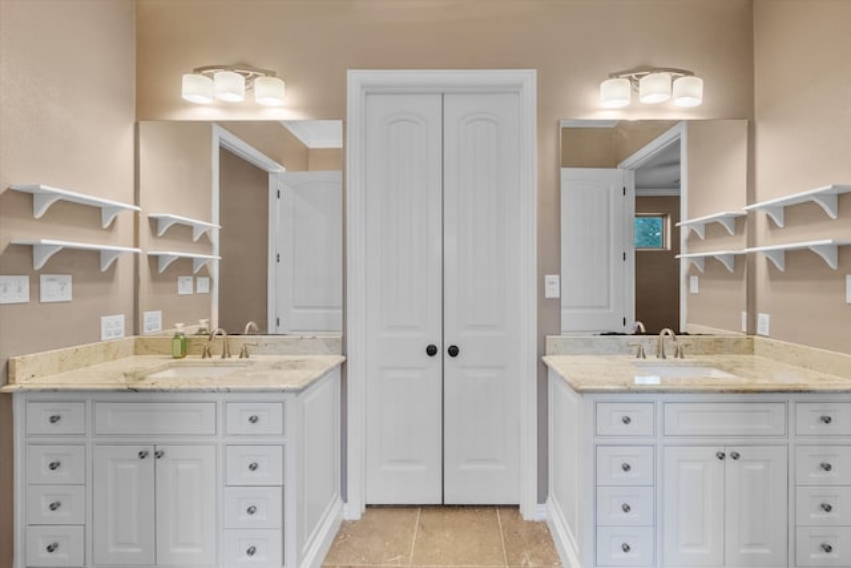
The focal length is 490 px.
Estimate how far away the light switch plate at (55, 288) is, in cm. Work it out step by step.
Opposite edges: (39, 288), (72, 288)
Physical size ≈ 14.2 cm
Size in pixels = 72 - 39 = 33 px
Distance = focal length × physical size / size in pixels = 490 × 14.2 / 33 = 210.8 cm
